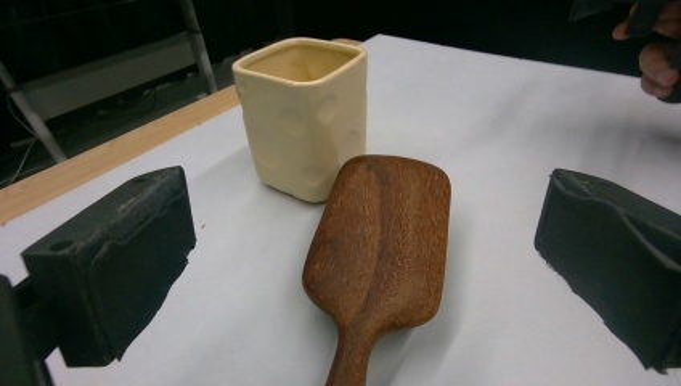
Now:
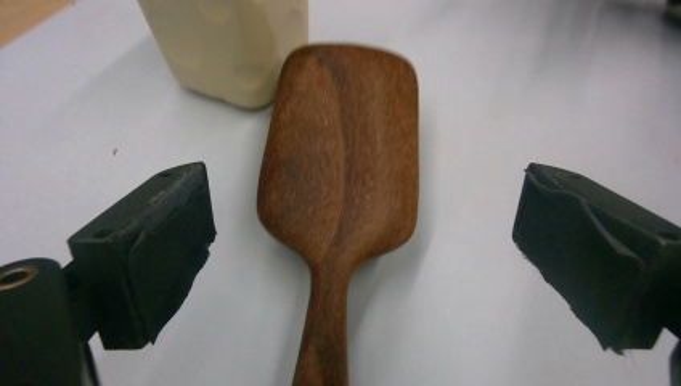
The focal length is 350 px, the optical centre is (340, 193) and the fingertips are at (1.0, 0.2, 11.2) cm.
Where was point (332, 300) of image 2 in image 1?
[354, 361]
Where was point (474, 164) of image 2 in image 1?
[507, 264]
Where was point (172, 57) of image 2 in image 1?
[259, 160]
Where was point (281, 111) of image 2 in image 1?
[333, 202]
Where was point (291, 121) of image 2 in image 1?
[340, 210]
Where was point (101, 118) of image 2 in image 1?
[199, 201]
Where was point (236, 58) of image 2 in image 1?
[305, 162]
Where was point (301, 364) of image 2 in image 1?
out of view
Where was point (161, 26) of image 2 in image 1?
[256, 138]
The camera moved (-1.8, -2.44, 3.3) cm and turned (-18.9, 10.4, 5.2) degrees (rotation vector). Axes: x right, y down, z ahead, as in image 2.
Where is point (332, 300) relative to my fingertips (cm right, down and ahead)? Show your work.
In image 1: (354, 361)
Lens distortion: small
Without the rotation = (354, 361) rotated by (18.9, -10.4, -5.2) degrees = (300, 236)
Shift in y = 236 - 300 = -64 px
Pixels from centre = 236 - 193 = 43 px
Depth = (focal length * move down - pixels from centre * move ahead) / shift = (350 * (-2.44) - 43 * 3.3) / (-64) = (-854 - 141.9) / (-64) = -995.9 / (-64) = 15.6 cm
Right of the camera = (x - centre x) * depth / focal length = (332 - 340) * 15.6 / 350 = -0.4 cm
Down from the camera = (y - centre y) * depth / focal length = (300 - 193) * 15.6 / 350 = 4.8 cm
Offset = (right, down, depth) - fingertips = (-0.4, 4.8, 15.6) - (1.0, 0.2, 11.2) = (-1.4, 4.6, 4.4) cm
Would closing now pinch that exact spot? no
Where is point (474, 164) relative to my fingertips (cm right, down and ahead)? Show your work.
In image 1: (507, 264)
Lens distortion: small
Without the rotation = (507, 264) rotated by (18.9, -10.4, -5.2) degrees = (434, 135)
Shift in x = 434 - 474 = -40 px
Pixels from centre = 434 - 340 = 94 px
Depth = (focal length * move right - pixels from centre * move ahead) / shift = (350 * (-1.8) - 94 * 3.3) / (-40) = (-630 - 310.2) / (-40) = -940.2 / (-40) = 23.5 cm
Right of the camera = (x - centre x) * depth / focal length = (474 - 340) * 23.5 / 350 = 9.0 cm
Down from the camera = (y - centre y) * depth / focal length = (164 - 193) * 23.5 / 350 = -1.9 cm
Offset = (right, down, depth) - fingertips = (9.0, -1.9, 23.5) - (1.0, 0.2, 11.2) = (8.0, -2.1, 12.3) cm
Would closing now pinch that exact spot? no
